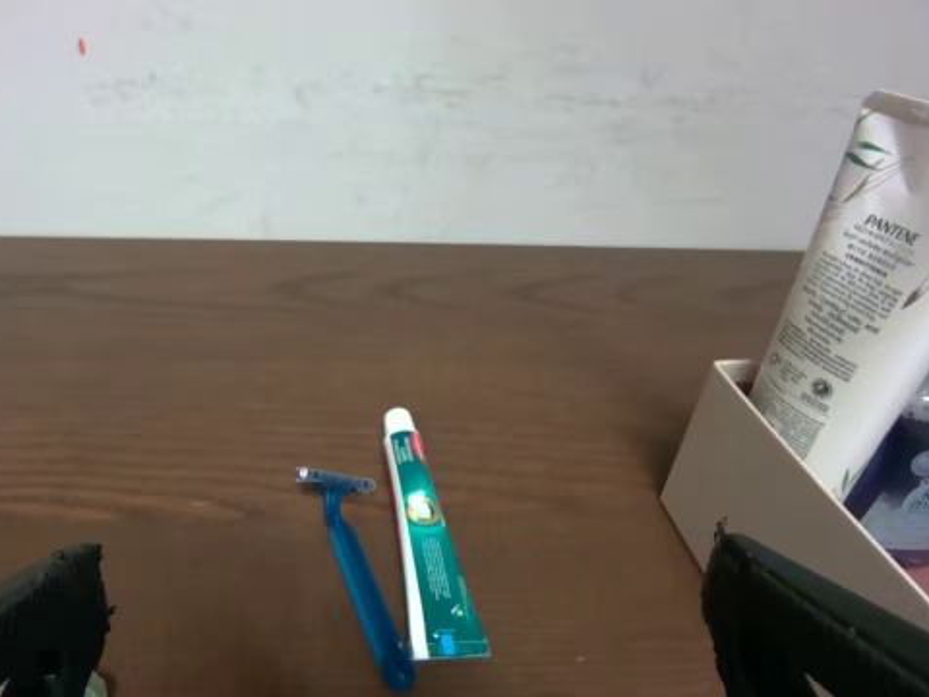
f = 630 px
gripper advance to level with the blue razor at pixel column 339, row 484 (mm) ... 199
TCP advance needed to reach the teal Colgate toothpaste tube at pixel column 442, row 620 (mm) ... 116
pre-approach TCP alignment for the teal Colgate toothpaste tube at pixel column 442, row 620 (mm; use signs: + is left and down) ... (-21, +146)
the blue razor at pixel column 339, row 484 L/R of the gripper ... left
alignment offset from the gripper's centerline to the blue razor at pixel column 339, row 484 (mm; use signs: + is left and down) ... (+28, +140)
